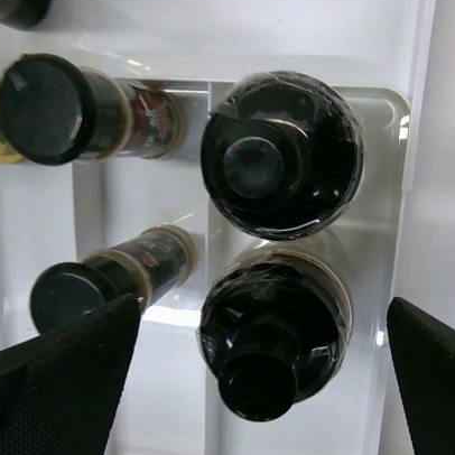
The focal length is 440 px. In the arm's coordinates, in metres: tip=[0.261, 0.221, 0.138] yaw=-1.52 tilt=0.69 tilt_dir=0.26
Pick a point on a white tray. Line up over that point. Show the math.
White tray: at (180, 454)
Spot straight below the gripper: (262, 303)
Offset right in the picture ~ -0.088 m
Offset up in the picture ~ -0.160 m
Picture right, in the arm's axes = (cos(yaw), sin(yaw)) = (cos(-1.52), sin(-1.52)) = (0.051, -0.999)
Picture up, in the arm's axes = (-sin(yaw), cos(yaw)) = (0.999, 0.051)
Move = offset right * picture right + offset up * picture up = -0.088 * (0.051, -0.999) + (-0.160) * (0.999, 0.051) = (-0.164, 0.080) m
Goal = tip + move = (0.261, 0.221) + (-0.164, 0.080) = (0.097, 0.301) m
Distance to move = sqrt((-0.164)**2 + 0.080**2) = 0.182 m
Lined up before moving (within 0.02 m)? 0.182 >= 0.02, so no
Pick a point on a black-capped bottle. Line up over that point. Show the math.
Black-capped bottle: at (282, 145)
Spot straight below the gripper: (262, 303)
Offset right in the picture ~ 0.010 m
Offset up in the picture ~ 0.052 m
Picture right, in the arm's axes = (cos(yaw), sin(yaw)) = (cos(-1.52), sin(-1.52)) = (0.051, -0.999)
Picture up, in the arm's axes = (-sin(yaw), cos(yaw)) = (0.999, 0.051)
Move = offset right * picture right + offset up * picture up = 0.010 * (0.051, -0.999) + 0.052 * (0.999, 0.051) = (0.052, -0.007) m
Goal = tip + move = (0.261, 0.221) + (0.052, -0.007) = (0.313, 0.214) m
Distance to move = sqrt(0.052**2 + (-0.007)**2) = 0.052 m
Lined up before moving (within 0.02 m)? 0.052 >= 0.02, so no
